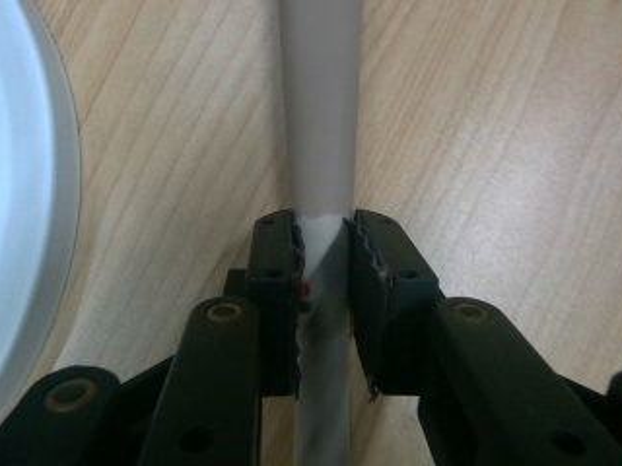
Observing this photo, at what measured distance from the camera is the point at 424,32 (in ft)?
0.393

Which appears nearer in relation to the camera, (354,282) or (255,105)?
(354,282)

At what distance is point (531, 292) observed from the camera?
11.2cm

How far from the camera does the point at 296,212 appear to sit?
0.094m

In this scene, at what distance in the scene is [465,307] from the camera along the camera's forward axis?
0.242 feet

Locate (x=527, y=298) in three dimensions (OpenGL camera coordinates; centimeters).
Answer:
(5.6, -1.7, -11.2)

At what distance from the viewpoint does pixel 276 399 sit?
0.094 meters

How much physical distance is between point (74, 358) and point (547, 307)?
126 mm

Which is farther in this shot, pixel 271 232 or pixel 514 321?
pixel 514 321

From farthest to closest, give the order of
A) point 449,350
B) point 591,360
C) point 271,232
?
point 591,360
point 271,232
point 449,350

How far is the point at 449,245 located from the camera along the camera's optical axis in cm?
11.4

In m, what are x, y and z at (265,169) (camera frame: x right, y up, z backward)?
(-0.013, 0.017, -0.116)

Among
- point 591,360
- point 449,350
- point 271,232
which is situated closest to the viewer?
point 449,350

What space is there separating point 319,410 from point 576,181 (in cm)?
8.9

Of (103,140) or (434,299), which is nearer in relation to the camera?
(434,299)

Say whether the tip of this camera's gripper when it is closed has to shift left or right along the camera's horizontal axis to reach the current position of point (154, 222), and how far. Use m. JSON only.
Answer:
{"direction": "left", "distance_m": 0.046}

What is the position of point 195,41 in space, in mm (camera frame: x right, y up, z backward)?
(-34, 55, -120)

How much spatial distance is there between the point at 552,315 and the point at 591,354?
0.013 metres

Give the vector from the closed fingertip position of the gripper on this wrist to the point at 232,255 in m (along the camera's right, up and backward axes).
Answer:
(-0.024, -0.004, -0.001)

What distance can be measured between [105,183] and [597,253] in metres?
0.133

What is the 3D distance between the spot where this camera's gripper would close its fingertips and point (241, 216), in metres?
0.023

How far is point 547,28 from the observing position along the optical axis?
0.120 meters

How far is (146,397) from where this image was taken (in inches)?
2.55

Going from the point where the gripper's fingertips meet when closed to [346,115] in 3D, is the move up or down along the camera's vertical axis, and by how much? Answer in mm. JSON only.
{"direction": "up", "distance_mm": 27}

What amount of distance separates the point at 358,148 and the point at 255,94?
3.3 cm

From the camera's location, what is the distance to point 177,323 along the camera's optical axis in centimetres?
11.1

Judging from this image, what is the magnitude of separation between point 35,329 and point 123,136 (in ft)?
0.187
